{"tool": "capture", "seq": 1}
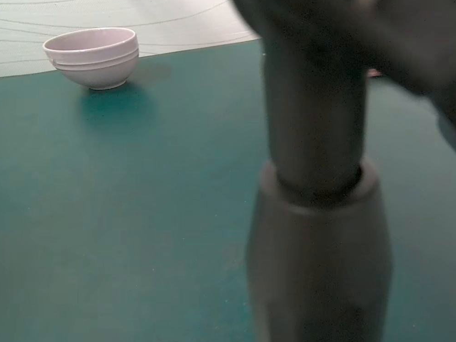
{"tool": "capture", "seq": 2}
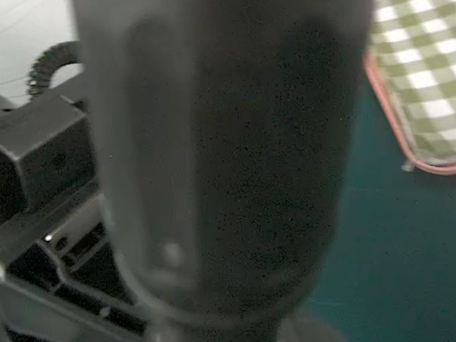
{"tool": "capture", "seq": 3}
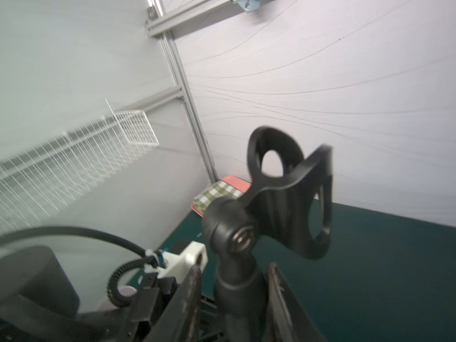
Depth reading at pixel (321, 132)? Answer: 528 mm
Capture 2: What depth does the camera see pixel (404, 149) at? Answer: 486 mm
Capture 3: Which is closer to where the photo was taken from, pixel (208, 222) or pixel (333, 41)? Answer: pixel (208, 222)
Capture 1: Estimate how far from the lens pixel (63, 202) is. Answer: 329 mm
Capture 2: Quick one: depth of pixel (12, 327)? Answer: 156 mm
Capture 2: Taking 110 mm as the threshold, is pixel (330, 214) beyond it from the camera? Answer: no
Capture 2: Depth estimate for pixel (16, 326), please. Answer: 153 mm
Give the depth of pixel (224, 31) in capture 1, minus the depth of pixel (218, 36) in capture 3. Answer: 168 mm
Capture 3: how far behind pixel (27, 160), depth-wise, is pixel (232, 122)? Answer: 264 mm
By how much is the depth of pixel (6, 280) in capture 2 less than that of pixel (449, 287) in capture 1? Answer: 51 mm
